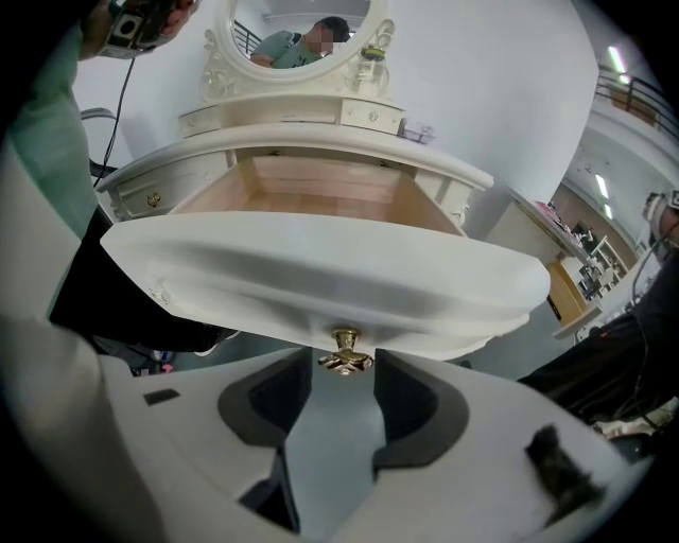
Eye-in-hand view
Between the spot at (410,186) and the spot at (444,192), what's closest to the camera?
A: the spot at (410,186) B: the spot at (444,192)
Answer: A
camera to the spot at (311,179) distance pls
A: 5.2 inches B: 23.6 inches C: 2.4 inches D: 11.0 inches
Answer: D
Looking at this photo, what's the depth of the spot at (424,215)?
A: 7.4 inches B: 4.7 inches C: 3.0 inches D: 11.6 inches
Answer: A
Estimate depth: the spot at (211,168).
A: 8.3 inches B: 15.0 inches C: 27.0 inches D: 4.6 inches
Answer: A
